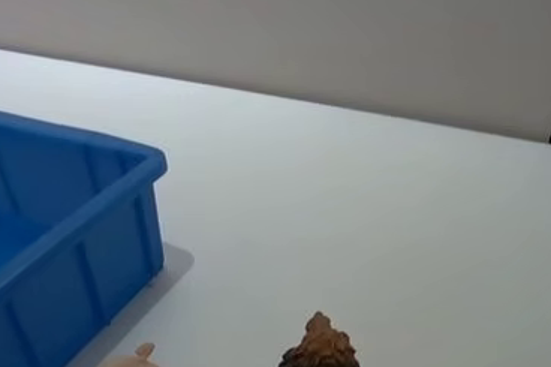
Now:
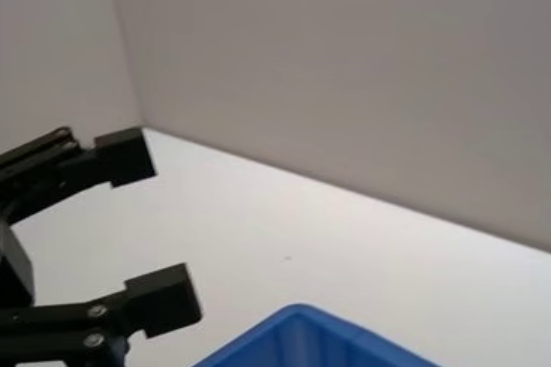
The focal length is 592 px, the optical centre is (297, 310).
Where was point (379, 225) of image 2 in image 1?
[48, 77]
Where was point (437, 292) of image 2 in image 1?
[104, 120]
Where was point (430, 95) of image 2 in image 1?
out of view
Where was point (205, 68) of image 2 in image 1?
out of view
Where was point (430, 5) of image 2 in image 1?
out of view
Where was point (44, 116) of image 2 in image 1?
out of view
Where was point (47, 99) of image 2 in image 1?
out of view
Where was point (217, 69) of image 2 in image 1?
out of view
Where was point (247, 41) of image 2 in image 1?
out of view
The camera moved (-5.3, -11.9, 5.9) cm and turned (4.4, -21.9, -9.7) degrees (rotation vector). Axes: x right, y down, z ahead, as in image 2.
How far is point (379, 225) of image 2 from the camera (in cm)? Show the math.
In image 1: (48, 77)
Lens distortion: small
Corrected for the turn = (48, 77) rotated by (-4.4, 21.9, 9.7) degrees = (324, 125)
Shift in y = 125 - 225 = -100 px
Pixels from centre = 125 - 310 = -185 px
Depth = (focal length * move down - pixels from centre * move ahead) / shift = (592 * (-11.9) - (-185) * 5.9) / (-100) = (-7044.8 - (-1091.5)) / (-100) = -5953.3 / (-100) = 59.5 cm
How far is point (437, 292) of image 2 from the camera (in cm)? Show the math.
In image 1: (104, 120)
Lens distortion: small
Corrected for the turn = (104, 120) rotated by (-4.4, 21.9, 9.7) degrees = (366, 166)
Shift in y = 166 - 292 = -126 px
Pixels from centre = 166 - 310 = -144 px
Depth = (focal length * move down - pixels from centre * move ahead) / shift = (592 * (-11.9) - (-144) * 5.9) / (-126) = (-7044.8 - (-849.6)) / (-126) = -6195.2 / (-126) = 49.2 cm
